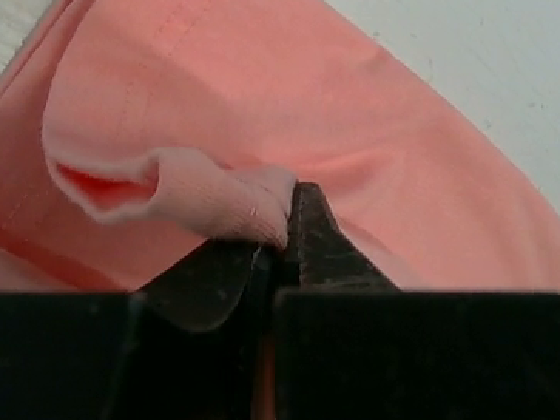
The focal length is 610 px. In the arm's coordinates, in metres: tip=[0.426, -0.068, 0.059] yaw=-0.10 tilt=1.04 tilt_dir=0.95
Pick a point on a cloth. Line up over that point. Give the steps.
Cloth: pixel (185, 68)
Going straight down, the gripper lands at: (223, 182)
Gap right in the picture ≈ -0.012 m
Gap up in the picture ≈ 0.032 m
Picture right, in the arm's axes = (cos(yaw), sin(yaw)) = (cos(-0.10), sin(-0.10)) = (0.995, -0.100)
Picture up, in the arm's axes = (-sin(yaw), cos(yaw)) = (0.100, 0.995)
Move = gap right × picture right + gap up × picture up = -0.012 × (0.995, -0.100) + 0.032 × (0.100, 0.995) = (-0.009, 0.033) m
Goal = tip + move = (0.426, -0.068) + (-0.009, 0.033) = (0.417, -0.035) m
Length of the move = √((-0.009)² + 0.033²) = 0.034 m
Lined up to begin with (within 0.02 m)? 0.034 ≥ 0.02, so no
